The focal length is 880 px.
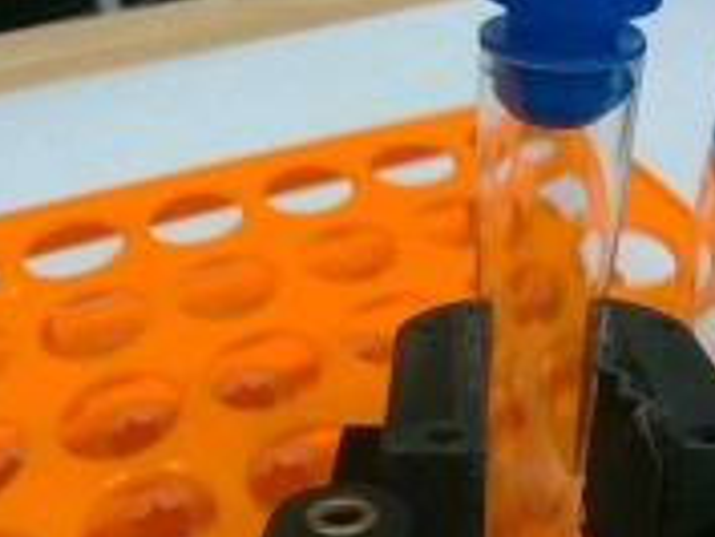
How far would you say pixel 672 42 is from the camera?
1.070 feet

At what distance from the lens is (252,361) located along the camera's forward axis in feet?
0.468

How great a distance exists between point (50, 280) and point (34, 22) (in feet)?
6.050

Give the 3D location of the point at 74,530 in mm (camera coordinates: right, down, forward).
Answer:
(-37, 35, 118)

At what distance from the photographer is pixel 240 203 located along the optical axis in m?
0.176

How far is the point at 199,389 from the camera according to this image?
0.137 m

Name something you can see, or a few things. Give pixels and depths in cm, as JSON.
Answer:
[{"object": "orange rack", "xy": [2, 413], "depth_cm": 13.6}]

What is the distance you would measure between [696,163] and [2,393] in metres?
0.207

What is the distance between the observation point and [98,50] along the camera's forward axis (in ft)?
1.273

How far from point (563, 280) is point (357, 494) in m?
0.025

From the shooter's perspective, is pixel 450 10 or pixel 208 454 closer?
pixel 208 454

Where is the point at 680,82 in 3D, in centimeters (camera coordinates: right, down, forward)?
(11.3, -6.5, 30.3)

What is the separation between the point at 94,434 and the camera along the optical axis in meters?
0.134

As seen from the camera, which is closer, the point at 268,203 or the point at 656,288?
the point at 656,288

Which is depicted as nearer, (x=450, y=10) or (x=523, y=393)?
(x=523, y=393)

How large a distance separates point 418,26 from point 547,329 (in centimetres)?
28.7

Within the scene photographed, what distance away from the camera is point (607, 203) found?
0.071m

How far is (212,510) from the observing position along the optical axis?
4.72 inches
